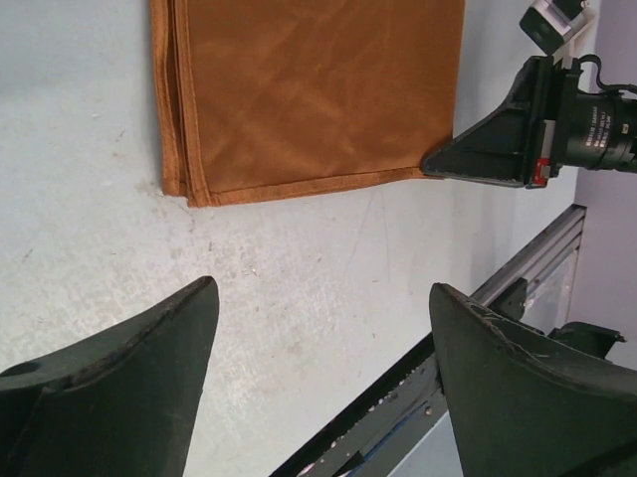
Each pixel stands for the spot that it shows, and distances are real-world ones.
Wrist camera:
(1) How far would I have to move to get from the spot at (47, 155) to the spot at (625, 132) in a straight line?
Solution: Roughly 14.6 inches
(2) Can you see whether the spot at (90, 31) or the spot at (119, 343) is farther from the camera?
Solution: The spot at (90, 31)
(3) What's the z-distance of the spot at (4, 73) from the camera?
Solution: Roughly 6.9 inches
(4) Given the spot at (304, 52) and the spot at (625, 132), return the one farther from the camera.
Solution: The spot at (625, 132)
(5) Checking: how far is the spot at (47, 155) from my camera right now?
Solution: Roughly 7.6 inches
